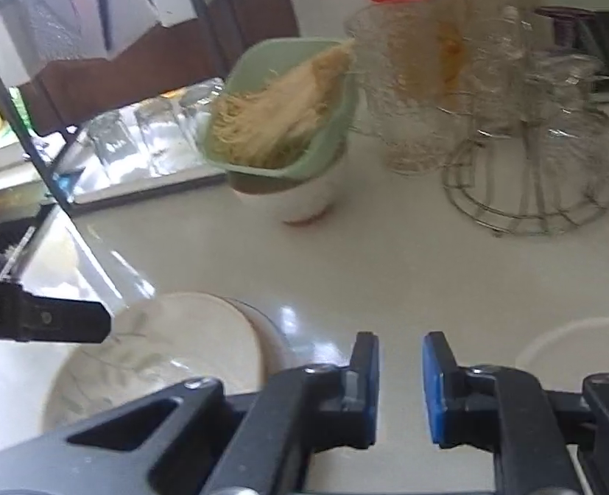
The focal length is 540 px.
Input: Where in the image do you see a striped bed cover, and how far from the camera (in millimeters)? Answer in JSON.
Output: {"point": null, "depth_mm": null}
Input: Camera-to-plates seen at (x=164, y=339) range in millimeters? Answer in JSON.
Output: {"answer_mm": 416}
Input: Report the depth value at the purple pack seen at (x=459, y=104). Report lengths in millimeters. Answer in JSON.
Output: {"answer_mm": null}
